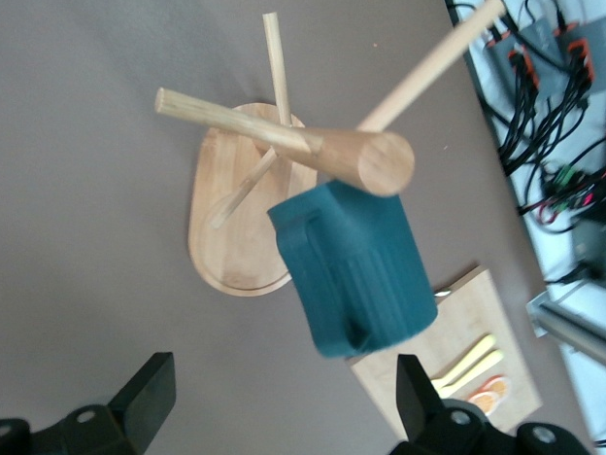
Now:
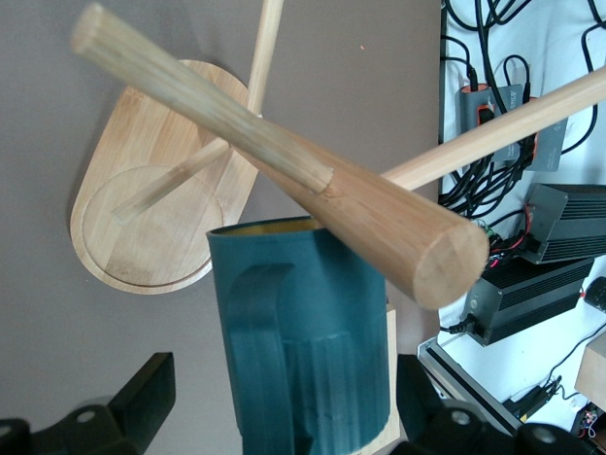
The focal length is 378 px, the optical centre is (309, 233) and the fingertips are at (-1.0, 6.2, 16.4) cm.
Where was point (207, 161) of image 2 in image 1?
[264, 169]
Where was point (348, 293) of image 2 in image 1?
[365, 220]
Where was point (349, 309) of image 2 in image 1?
[369, 233]
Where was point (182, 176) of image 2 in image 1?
[249, 185]
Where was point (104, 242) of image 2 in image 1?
[215, 260]
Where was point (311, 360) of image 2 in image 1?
[350, 273]
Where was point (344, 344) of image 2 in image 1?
[371, 256]
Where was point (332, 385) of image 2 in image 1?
[371, 288]
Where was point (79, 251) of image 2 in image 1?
[200, 271]
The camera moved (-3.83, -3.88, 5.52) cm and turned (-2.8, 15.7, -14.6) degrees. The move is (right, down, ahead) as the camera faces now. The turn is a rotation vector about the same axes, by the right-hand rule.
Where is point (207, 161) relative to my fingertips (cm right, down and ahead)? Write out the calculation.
In image 1: (264, 169)
Lens distortion: small
Without the rotation = (264, 169) rotated by (2.8, -15.7, 14.6) degrees = (175, 121)
Parallax in y = 121 − 161 = -40 px
Pixels from centre = 121 − 233 = -112 px
Depth = (focal length × move down − pixels from centre × move ahead) ÷ parallax = (378 × (-3.88) − (-112) × 5.52) ÷ (-40) = (-1466.64 − (-618.24)) ÷ (-40) = -848.4 ÷ (-40) = 21.2 cm
Right of the camera = (x − centre x) × depth ÷ focal length = (207 − 309) × 21.2 ÷ 378 = -5.7 cm
Down from the camera = (y − centre y) × depth ÷ focal length = (161 − 233) × 21.2 ÷ 378 = -4.0 cm
From the fingertips = (right, down, depth) − fingertips = (-5.7, -4.0, 21.2) − (-1.0, 6.2, 16.4) = (-4.7, -10.2, 4.8) cm
Between the fingers? no
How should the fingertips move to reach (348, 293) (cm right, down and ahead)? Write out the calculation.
In image 1: (365, 220)
Lens distortion: small
Without the rotation = (365, 220) rotated by (2.8, -15.7, 14.6) degrees = (266, 203)
Parallax in y = 203 − 293 = -90 px
Pixels from centre = 203 − 233 = -30 px
Depth = (focal length × move down − pixels from centre × move ahead) ÷ parallax = (378 × (-3.88) − (-30) × 5.52) ÷ (-90) = (-1466.64 − (-165.6)) ÷ (-90) = -1301.04 ÷ (-90) = 14.5 cm
Right of the camera = (x − centre x) × depth ÷ focal length = (348 − 309) × 14.5 ÷ 378 = 1.5 cm
Down from the camera = (y − centre y) × depth ÷ focal length = (293 − 233) × 14.5 ÷ 378 = 2.3 cm
From the fingertips = (right, down, depth) − fingertips = (1.5, 2.3, 14.5) − (-1.0, 6.2, 16.4) = (2.5, -3.9, -1.9) cm
Between the fingers? no
